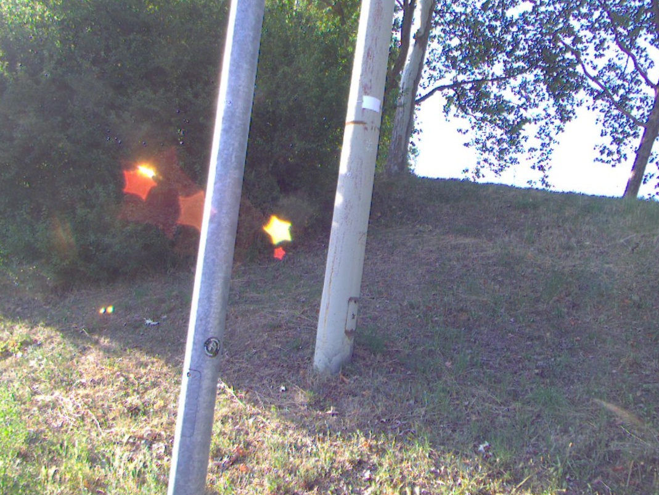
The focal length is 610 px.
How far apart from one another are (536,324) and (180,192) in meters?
5.46

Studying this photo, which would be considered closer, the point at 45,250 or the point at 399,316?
the point at 399,316

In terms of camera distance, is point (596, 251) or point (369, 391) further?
point (596, 251)

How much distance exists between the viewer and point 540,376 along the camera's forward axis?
5509 millimetres

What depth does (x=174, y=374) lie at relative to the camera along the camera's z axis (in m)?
5.94

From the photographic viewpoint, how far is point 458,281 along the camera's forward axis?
26.7 feet

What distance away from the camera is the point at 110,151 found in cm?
969

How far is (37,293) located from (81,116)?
2.50 meters

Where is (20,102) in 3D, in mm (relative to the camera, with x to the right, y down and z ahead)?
(-4134, -1848, 8680)

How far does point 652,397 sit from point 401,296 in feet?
11.1

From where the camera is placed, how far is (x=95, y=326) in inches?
288

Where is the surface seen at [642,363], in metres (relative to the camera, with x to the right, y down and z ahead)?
(3.04, 1.07, 5.66)

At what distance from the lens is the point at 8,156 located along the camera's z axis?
883cm

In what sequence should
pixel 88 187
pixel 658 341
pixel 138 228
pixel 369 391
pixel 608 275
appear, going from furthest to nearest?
pixel 88 187 → pixel 138 228 → pixel 608 275 → pixel 658 341 → pixel 369 391

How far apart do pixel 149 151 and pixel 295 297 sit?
12.3 ft

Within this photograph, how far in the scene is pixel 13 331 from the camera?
7649 millimetres

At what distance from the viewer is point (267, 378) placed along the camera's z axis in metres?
5.61

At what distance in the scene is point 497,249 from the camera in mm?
9312

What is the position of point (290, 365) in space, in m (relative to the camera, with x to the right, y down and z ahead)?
(-0.37, 1.09, 5.80)

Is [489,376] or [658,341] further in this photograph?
[658,341]

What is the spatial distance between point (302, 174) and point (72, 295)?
3.91 meters

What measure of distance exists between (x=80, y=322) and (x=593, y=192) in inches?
410

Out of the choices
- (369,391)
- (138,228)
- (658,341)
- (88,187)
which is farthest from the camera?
(88,187)
